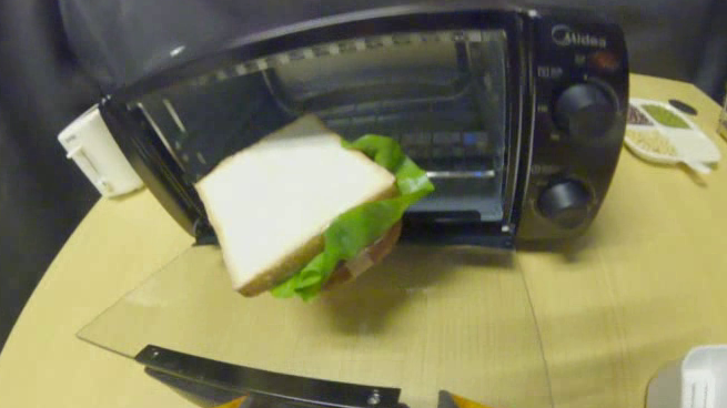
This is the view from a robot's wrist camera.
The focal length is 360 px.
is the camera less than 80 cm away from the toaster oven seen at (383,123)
yep
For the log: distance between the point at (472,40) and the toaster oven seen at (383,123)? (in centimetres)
24.3 cm
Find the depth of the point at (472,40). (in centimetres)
16.4 cm
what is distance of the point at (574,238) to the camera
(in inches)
10.5 in
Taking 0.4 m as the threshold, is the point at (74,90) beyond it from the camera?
yep
